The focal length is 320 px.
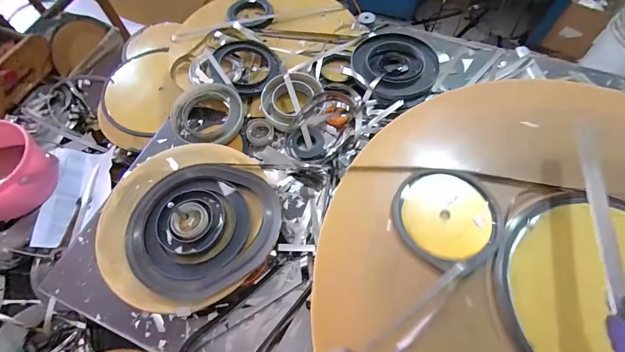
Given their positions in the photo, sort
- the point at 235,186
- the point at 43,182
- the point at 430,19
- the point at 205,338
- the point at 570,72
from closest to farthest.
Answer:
1. the point at 205,338
2. the point at 235,186
3. the point at 570,72
4. the point at 43,182
5. the point at 430,19

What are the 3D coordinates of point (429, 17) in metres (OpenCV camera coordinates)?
(0.705, -0.957, 1.963)

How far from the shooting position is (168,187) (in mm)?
553

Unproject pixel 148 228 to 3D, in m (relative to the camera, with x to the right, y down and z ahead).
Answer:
(-0.263, 0.084, 0.520)

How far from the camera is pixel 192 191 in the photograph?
54.8 centimetres

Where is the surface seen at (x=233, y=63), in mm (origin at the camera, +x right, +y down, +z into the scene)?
(-184, -261, 757)

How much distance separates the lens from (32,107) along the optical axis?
0.93 m

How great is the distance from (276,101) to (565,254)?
1.905ft

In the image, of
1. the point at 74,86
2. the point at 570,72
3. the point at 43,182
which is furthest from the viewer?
the point at 74,86

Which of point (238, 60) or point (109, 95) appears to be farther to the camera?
point (109, 95)

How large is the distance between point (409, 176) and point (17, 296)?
3.498 feet

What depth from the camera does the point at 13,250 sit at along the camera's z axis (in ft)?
2.52

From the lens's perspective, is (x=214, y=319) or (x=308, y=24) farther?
(x=308, y=24)

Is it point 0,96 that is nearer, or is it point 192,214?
point 192,214

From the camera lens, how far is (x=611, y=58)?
1393 millimetres

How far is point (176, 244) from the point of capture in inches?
20.34

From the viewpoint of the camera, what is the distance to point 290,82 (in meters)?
0.69

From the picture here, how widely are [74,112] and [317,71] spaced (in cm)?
78.0

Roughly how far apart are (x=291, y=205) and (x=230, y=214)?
0.385 feet

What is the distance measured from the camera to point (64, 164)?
0.86 meters

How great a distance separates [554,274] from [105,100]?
1020 mm

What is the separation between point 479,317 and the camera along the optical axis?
0.45 meters

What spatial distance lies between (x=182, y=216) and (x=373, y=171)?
32.7cm
